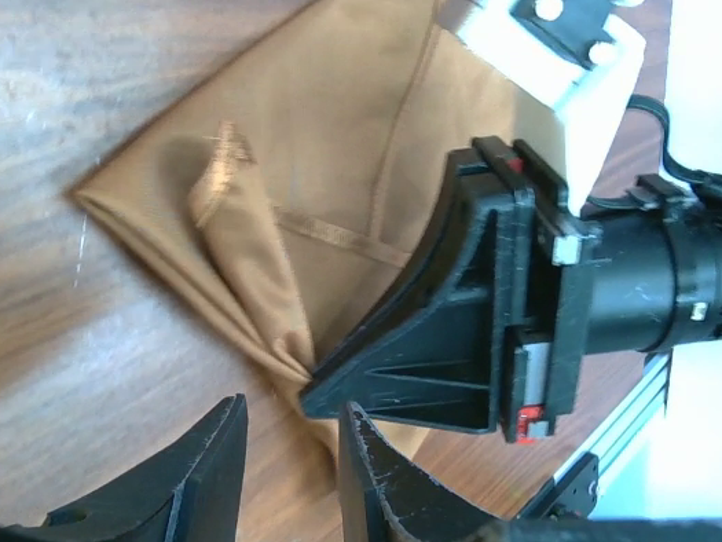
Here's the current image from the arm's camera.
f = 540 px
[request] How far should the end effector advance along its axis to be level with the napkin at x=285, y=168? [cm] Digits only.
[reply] 12.5
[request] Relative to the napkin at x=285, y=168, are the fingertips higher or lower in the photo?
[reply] lower
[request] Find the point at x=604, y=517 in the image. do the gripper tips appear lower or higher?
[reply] higher
